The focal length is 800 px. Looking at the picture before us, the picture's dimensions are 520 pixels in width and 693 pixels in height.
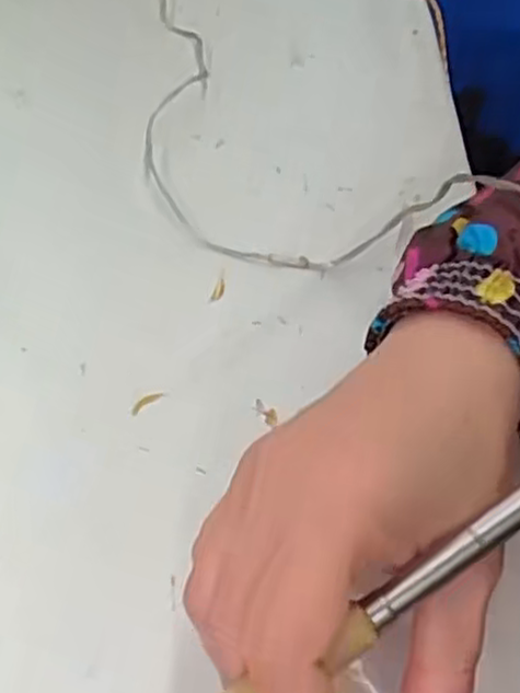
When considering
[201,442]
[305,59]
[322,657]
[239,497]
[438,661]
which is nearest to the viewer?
[322,657]

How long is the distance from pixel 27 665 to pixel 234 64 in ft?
1.140

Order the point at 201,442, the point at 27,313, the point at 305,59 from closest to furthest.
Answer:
the point at 201,442 → the point at 27,313 → the point at 305,59

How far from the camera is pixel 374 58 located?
1.610 feet

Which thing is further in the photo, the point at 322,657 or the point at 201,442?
the point at 201,442

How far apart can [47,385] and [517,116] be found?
122.4cm

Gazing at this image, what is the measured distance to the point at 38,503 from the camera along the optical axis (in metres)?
0.306

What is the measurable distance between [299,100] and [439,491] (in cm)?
30.6

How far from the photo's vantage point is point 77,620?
279 mm

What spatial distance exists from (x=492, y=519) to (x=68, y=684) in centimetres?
14.8

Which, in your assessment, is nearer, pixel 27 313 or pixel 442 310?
pixel 442 310

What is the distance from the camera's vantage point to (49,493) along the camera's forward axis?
12.16 inches

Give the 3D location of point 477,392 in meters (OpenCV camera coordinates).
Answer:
(0.061, 0.013, 0.231)

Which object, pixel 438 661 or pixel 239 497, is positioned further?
pixel 239 497

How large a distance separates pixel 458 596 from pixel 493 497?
0.088 ft

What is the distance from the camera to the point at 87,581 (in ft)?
0.946

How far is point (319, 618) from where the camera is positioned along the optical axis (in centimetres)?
18.9

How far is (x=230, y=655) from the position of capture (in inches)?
7.89

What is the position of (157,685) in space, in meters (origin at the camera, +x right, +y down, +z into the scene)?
(-0.033, 0.108, 0.262)

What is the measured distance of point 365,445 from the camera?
0.699 feet

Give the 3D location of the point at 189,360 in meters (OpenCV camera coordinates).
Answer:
(-0.030, 0.006, 0.342)

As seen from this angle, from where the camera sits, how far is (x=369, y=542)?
7.76 inches

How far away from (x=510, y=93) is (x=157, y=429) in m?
1.186
